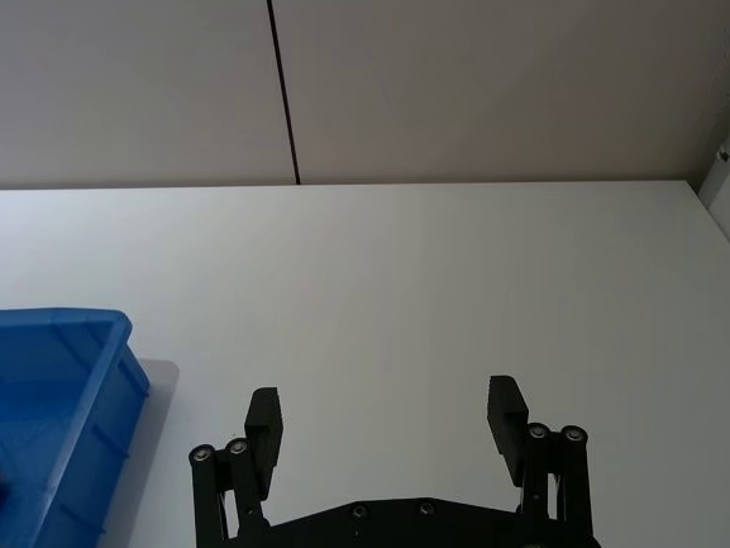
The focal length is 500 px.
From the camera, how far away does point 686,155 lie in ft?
1.680

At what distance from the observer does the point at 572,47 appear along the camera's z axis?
438 mm

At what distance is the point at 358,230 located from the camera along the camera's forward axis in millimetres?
493

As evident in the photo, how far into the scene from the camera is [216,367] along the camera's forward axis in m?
0.390

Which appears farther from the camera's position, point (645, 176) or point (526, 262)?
point (645, 176)

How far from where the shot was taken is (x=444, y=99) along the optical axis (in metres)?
0.481

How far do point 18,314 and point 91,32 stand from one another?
0.884 feet

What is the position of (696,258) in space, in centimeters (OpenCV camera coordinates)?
(30.5, -1.4, 45.2)

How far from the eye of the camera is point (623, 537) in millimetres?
296

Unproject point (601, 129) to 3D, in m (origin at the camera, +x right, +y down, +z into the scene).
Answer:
(0.238, -0.146, 0.496)

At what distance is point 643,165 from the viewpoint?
0.523 metres

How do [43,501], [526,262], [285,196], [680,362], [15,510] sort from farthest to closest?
[285,196], [526,262], [680,362], [15,510], [43,501]

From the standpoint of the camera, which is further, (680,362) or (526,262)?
(526,262)

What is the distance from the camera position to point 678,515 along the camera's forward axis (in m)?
0.303

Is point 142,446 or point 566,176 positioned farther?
point 566,176

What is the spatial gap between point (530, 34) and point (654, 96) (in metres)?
0.142

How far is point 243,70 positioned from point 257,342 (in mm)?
257

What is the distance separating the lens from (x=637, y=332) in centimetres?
39.9

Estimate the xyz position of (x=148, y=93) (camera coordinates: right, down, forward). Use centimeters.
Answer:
(-21.3, -17.8, 48.8)

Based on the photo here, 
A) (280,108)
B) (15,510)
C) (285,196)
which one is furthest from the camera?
(285,196)

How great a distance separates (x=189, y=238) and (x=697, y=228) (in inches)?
19.68

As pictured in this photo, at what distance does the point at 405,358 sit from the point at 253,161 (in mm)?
286

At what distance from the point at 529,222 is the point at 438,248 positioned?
10.0 centimetres
